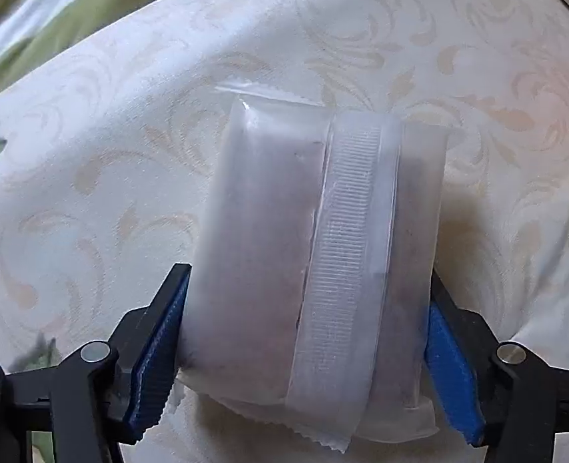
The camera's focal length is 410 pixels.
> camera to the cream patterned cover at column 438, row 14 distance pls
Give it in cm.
16.5
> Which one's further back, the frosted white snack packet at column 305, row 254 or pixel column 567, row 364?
pixel column 567, row 364
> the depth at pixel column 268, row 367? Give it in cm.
10.1
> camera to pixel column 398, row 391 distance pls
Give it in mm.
98
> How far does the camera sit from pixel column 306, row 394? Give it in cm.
10.1
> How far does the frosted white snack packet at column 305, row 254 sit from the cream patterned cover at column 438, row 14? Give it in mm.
143
